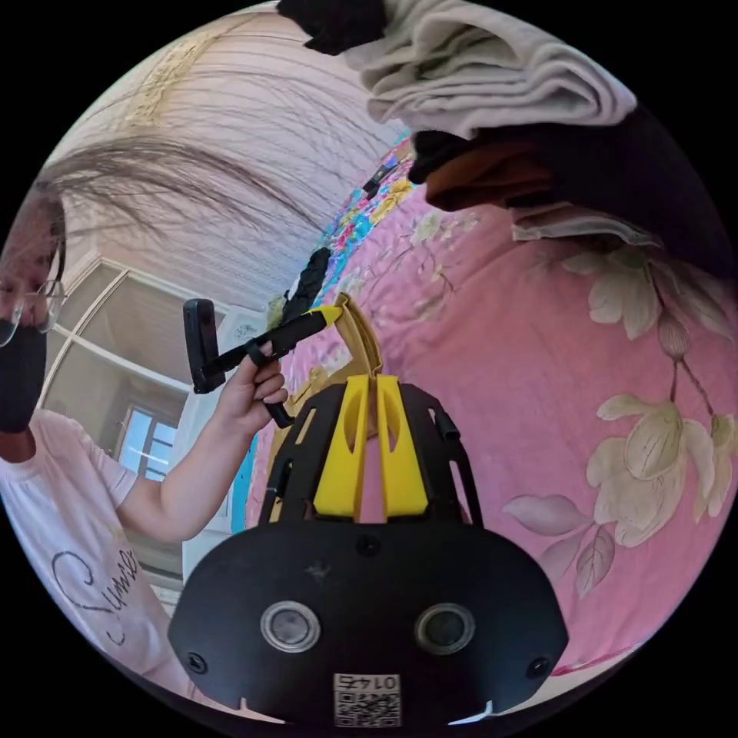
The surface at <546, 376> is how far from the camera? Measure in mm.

I'd say 120 millimetres.

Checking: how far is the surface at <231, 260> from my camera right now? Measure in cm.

137.9 centimetres or so.

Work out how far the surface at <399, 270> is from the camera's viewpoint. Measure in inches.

12.3 inches, roughly.

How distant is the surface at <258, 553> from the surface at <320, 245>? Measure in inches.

About 56.5 inches, straight-line.

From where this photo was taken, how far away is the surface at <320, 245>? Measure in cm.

116.2 centimetres or so.

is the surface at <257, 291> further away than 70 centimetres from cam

Yes.

